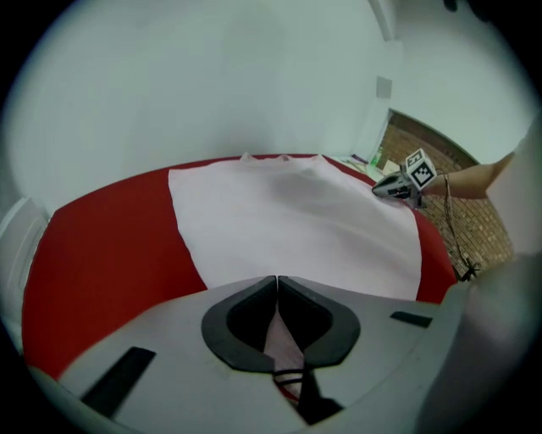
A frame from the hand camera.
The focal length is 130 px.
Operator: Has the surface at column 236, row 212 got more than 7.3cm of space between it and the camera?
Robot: Yes.
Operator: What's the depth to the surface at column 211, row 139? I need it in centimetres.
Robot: Its depth is about 32.4cm.
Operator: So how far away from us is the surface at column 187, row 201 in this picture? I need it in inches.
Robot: 7.1in, roughly.
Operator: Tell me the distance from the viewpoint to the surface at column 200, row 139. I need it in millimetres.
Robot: It's roughly 303mm from the lens.
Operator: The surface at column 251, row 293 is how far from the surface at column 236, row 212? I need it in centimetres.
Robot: 12.6cm or so.
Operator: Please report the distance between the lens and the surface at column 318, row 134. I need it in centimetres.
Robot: Close to 62.7cm.
